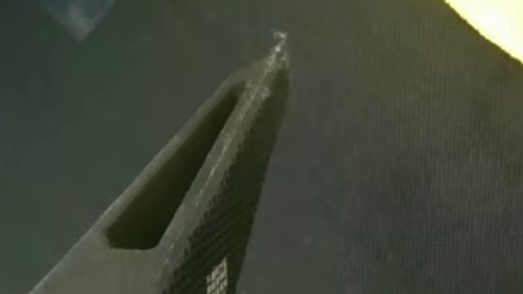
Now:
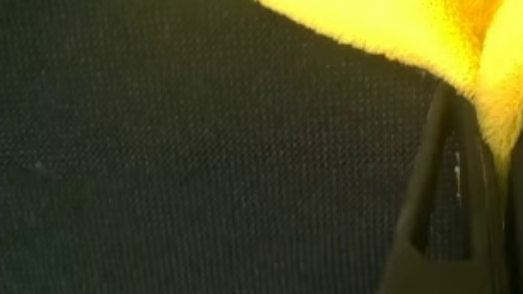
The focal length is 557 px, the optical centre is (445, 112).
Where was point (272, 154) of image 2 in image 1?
[363, 12]
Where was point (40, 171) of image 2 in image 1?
[209, 17]
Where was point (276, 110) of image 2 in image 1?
out of view
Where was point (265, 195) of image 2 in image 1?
[355, 40]
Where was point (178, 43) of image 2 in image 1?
out of view
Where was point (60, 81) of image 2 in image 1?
out of view
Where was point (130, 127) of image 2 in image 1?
out of view
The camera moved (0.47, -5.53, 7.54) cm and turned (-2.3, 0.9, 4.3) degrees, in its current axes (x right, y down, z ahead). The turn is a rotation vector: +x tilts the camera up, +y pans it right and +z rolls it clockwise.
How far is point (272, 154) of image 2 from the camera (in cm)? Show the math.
In image 1: (363, 12)
Lens distortion: small
With the camera's turn undone = (363, 12) rotated by (2.3, -0.9, -4.3) degrees = (345, -5)
Shift in y = -5 − 154 = -159 px
Pixels from centre = -5 − 112 = -117 px
Depth = (focal length × move down − pixels from centre × move ahead) ÷ shift = (557 × (-5.53) − (-117) × 7.54) ÷ (-159) = (-3080.21 − (-882.18)) ÷ (-159) = -2198.03 ÷ (-159) = 13.8 cm
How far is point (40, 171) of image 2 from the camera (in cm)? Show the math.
In image 1: (209, 17)
Lens distortion: too large to triangulate
Depth ≈ 14.3 cm
